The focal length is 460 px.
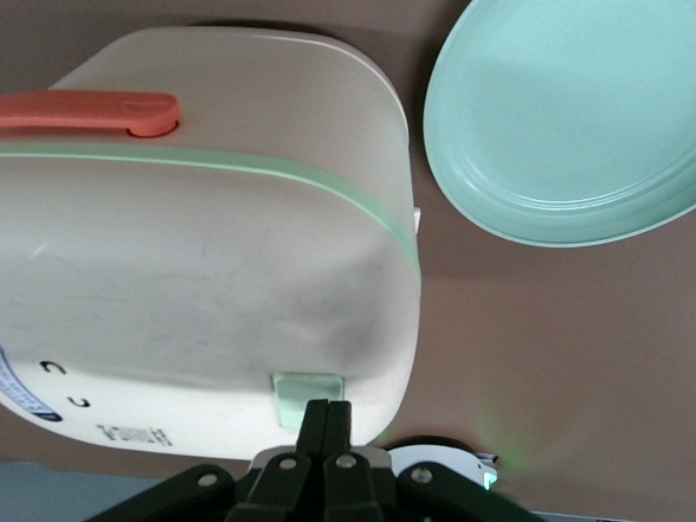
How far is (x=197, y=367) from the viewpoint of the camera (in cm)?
15.8

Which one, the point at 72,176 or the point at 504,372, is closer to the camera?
the point at 72,176

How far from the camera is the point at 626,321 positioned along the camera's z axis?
1.318 feet

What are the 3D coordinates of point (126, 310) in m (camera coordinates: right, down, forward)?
(-0.068, 0.015, 0.142)

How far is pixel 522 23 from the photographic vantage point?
234mm

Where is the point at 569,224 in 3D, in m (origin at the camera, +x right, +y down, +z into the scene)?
(0.154, -0.026, 0.311)

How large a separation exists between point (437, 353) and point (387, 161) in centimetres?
31.8

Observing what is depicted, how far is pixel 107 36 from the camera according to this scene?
0.866 feet

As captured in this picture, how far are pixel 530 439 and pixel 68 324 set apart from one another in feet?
1.892

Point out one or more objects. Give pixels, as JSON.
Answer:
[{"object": "button", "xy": [308, 393]}]

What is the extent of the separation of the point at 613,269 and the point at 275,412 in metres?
0.307

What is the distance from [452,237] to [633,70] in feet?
0.516

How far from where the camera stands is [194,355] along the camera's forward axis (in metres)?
0.154

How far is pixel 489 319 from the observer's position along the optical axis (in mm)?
415

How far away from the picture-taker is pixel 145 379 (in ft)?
0.546

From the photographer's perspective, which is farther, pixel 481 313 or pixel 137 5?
pixel 481 313

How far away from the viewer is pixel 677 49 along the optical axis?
237mm

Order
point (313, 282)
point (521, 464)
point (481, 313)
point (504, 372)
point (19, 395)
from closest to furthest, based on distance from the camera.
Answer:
point (313, 282) → point (19, 395) → point (481, 313) → point (504, 372) → point (521, 464)
